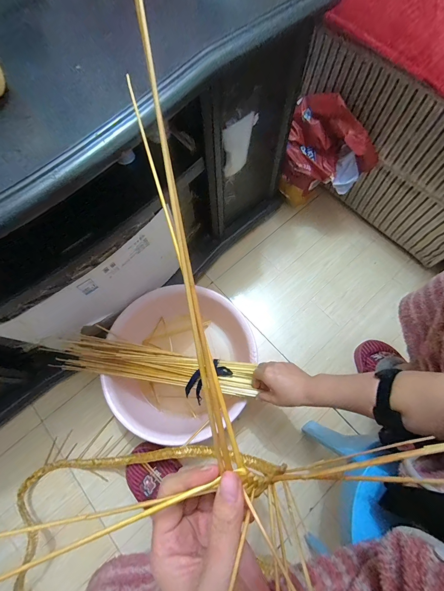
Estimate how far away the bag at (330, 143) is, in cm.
73.7
